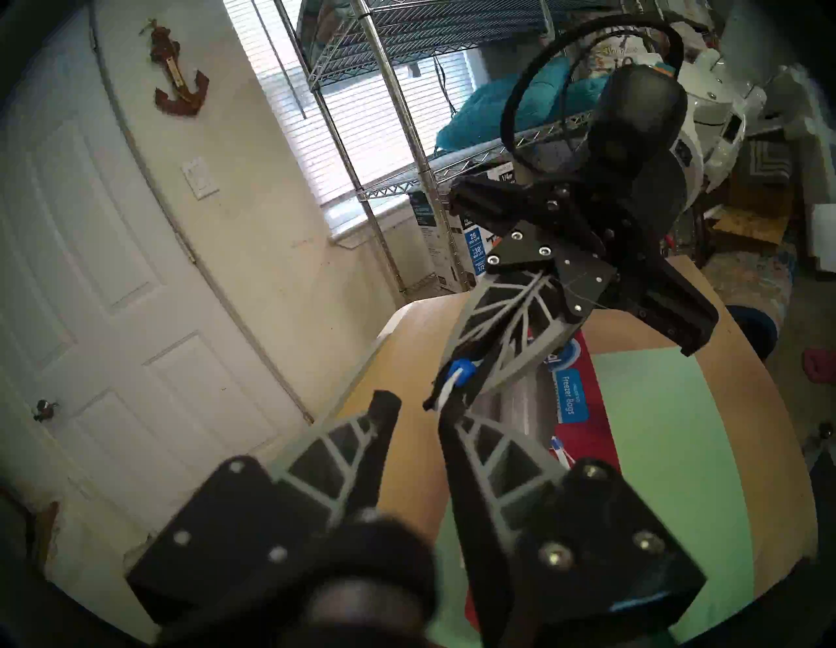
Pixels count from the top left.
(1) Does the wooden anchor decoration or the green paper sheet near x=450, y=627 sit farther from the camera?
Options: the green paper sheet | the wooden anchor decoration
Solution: the wooden anchor decoration
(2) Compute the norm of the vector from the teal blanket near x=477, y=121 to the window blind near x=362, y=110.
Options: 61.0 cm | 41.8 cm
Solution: 41.8 cm
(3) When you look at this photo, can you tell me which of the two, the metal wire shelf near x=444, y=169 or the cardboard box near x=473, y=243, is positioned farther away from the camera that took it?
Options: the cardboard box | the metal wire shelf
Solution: the cardboard box
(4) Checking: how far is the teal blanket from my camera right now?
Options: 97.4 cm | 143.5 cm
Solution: 97.4 cm
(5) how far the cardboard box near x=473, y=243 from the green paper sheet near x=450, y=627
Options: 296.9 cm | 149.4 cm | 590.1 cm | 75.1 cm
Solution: 75.1 cm
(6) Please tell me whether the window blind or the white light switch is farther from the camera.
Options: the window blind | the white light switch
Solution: the window blind
